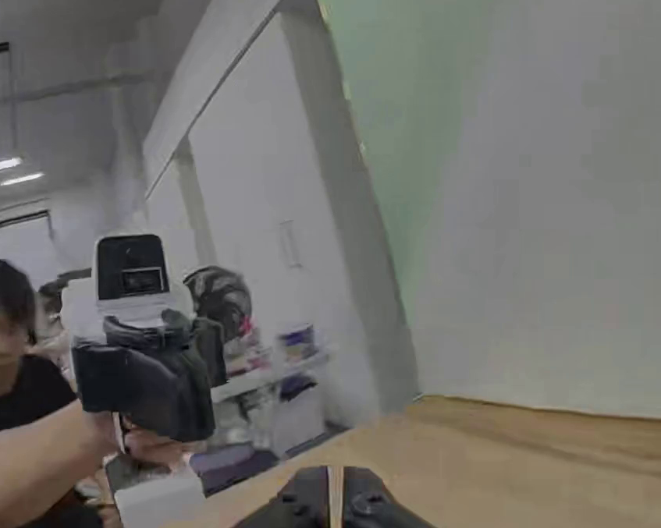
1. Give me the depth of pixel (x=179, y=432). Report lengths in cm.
roughly 19.7 cm
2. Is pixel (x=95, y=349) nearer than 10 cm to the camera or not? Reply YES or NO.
NO
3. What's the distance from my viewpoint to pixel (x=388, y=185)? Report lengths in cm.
roughly 86.9 cm
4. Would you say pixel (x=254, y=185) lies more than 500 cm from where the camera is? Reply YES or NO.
NO
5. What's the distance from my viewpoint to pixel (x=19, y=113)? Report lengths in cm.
roughly 508.6 cm
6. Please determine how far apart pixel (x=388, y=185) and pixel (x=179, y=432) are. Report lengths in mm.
roughly 737 mm
